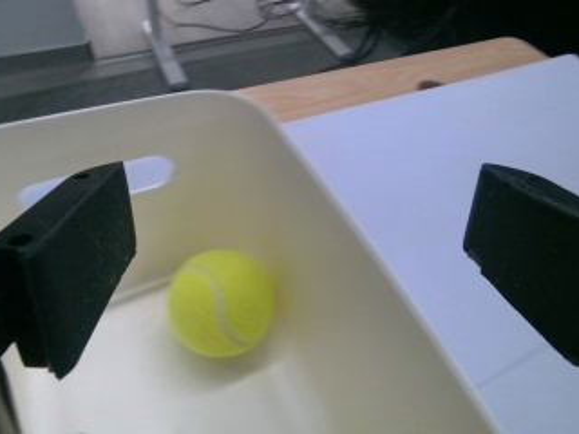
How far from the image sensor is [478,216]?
9.4 cm

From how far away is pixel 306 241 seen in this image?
205 millimetres

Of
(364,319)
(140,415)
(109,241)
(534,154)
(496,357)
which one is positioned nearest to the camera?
(109,241)

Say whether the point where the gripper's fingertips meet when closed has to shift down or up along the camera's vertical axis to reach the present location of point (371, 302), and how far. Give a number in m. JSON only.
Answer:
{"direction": "down", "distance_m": 0.042}

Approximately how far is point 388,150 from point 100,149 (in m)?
0.298

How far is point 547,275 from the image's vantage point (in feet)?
0.249

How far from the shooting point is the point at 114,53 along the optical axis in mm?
1639

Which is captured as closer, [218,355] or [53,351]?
[53,351]

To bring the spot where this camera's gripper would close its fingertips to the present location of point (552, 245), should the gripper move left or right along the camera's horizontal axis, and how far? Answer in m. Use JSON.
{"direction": "right", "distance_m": 0.048}

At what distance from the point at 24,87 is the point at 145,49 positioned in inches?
20.08

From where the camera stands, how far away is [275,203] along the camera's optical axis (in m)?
0.221

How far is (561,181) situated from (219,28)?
1.816 meters

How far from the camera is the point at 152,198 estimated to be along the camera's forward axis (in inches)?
9.70

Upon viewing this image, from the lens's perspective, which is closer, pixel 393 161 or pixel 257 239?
pixel 257 239

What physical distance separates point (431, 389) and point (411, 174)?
280 millimetres

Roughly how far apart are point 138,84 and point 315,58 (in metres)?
0.799

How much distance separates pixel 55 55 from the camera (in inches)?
59.61

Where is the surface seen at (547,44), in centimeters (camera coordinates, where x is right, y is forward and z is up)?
(82.6, 128.2, 55.4)

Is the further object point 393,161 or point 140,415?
point 393,161

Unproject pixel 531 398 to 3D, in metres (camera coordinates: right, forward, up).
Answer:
(0.166, 0.274, -0.125)

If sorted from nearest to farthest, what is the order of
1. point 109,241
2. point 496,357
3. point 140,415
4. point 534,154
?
point 109,241 < point 140,415 < point 496,357 < point 534,154

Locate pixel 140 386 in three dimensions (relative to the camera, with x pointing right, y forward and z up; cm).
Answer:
(-9.5, 24.5, -10.8)

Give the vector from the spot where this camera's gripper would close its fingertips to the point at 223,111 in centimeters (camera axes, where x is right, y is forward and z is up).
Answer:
(-3.6, 10.3, 5.3)

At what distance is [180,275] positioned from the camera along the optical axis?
0.241 m

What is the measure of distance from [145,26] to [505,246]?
2033mm

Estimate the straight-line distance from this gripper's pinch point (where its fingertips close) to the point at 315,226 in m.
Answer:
0.087

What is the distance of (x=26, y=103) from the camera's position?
4.509ft
